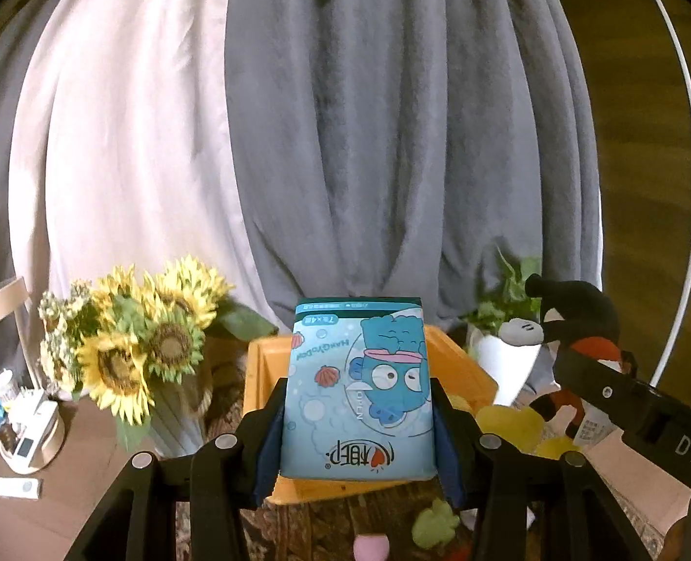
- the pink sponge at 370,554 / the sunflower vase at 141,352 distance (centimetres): 30
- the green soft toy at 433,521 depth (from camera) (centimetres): 23
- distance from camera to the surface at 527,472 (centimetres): 6
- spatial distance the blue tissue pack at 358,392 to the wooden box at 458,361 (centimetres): 34
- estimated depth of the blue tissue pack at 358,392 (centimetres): 9
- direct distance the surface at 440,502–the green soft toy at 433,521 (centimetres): 4
